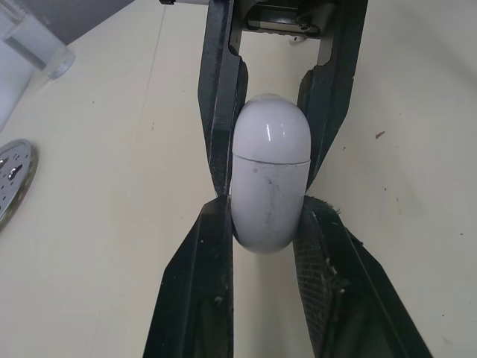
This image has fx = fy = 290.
A gripper closing on the white earbud case at (270, 180) needs an opening of about 20 mm.
The actual length of the white earbud case at (270, 180) is close to 45 mm.
Seen from the camera, the white earbud case at (270, 180) lies at a depth of 75 mm.
